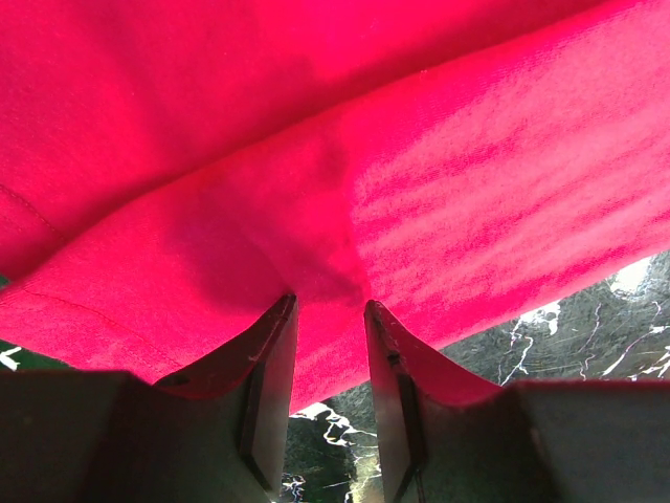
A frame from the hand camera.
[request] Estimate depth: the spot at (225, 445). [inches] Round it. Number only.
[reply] 2
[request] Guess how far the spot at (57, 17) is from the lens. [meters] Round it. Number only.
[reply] 0.08
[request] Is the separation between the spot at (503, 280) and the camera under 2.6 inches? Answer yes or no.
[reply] no
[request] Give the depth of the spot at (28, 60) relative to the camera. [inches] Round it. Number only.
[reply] 3
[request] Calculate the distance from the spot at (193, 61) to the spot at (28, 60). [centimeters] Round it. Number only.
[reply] 3
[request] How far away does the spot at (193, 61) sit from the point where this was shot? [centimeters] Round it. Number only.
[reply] 9
